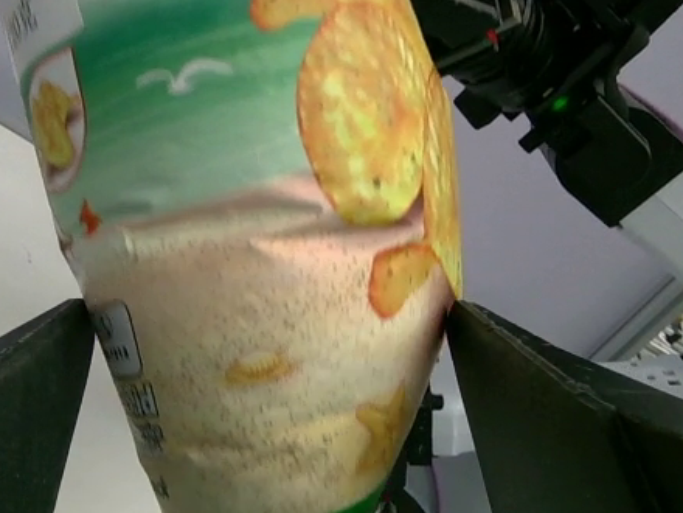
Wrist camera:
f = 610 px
From the lens, the surface at (280, 168) is about 10 cm away.
Measured from the camera, the surface at (514, 280) is 78 cm away.
The camera sees the surface at (39, 370) at a depth of 11 cm.
The picture puts the surface at (145, 153) at a depth of 10 cm.
Judging by eye, the surface at (83, 122) is 11 cm from the camera.
Judging by eye, the surface at (630, 280) is 76 cm from the camera.
The camera's distance to the surface at (360, 468) comes out to 12 cm.
The direct distance between the surface at (360, 468) and the surface at (280, 168) works out to 6 cm.
